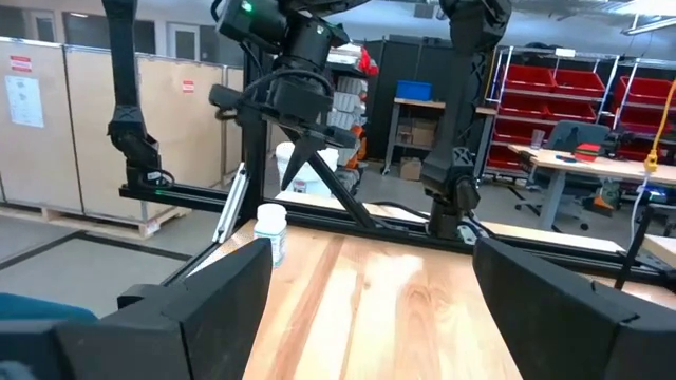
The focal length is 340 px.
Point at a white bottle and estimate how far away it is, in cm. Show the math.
Location: (270, 212)
Edges: (254, 235), (285, 236)
Size in the image = sqrt((285 - 254)**2 + (236 - 235)**2) = 31 px
Actual size ~ 4.2 cm
Distance = focal length * actual size / size in the image = 340 * 4.2 / 31 = 46.1 cm
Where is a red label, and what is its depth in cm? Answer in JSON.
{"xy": [19, 62], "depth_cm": 185.7}
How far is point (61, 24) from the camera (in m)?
3.468
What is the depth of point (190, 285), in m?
0.071
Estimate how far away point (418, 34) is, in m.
3.882
